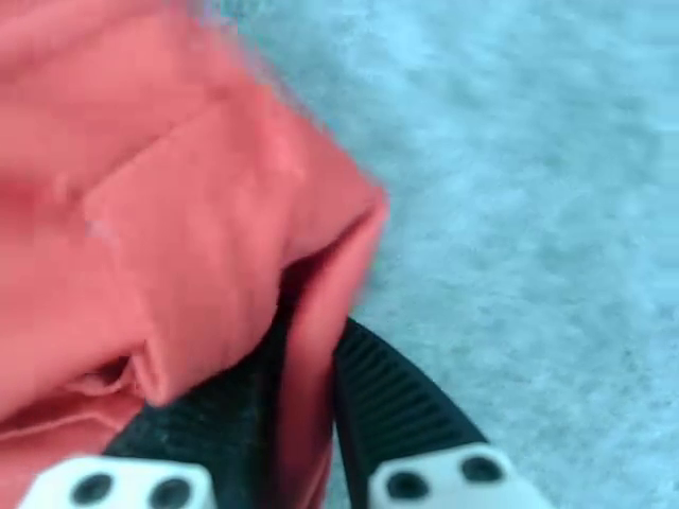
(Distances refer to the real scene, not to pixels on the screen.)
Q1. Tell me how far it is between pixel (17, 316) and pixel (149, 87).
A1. 4.8 centimetres

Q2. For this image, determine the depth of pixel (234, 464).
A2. 8.0 centimetres

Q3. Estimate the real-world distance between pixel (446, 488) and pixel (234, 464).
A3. 3.4 centimetres

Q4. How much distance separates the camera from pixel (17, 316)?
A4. 8.5 centimetres

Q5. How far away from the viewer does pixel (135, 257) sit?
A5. 8.6 centimetres

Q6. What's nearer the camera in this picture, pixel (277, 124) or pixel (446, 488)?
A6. Pixel (446, 488)

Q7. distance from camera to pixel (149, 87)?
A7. 9.3 centimetres

